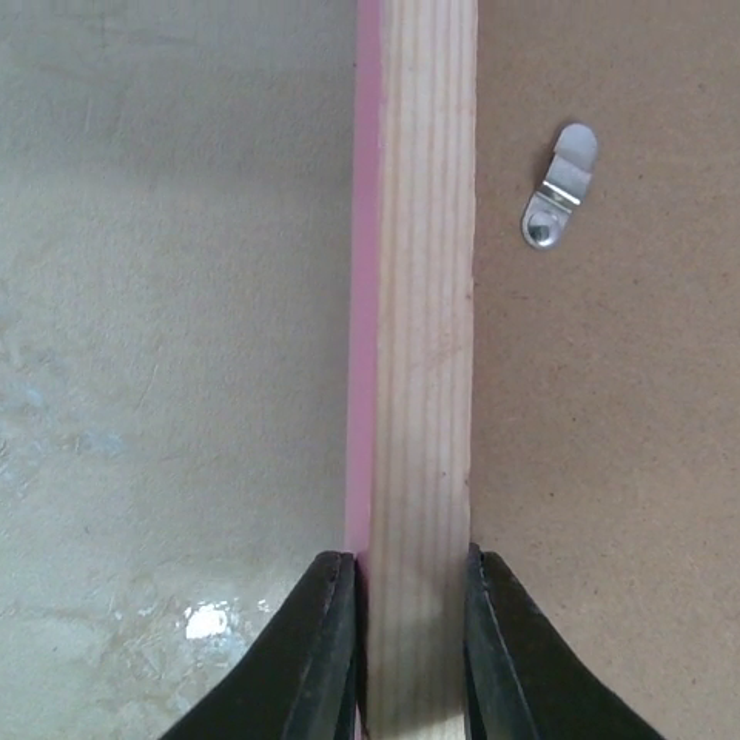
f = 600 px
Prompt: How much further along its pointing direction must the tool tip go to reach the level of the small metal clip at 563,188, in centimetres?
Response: 13.9 centimetres

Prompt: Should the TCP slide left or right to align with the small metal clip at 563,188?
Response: right

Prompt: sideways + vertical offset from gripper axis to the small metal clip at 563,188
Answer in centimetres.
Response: right 5.2 centimetres / up 4.0 centimetres

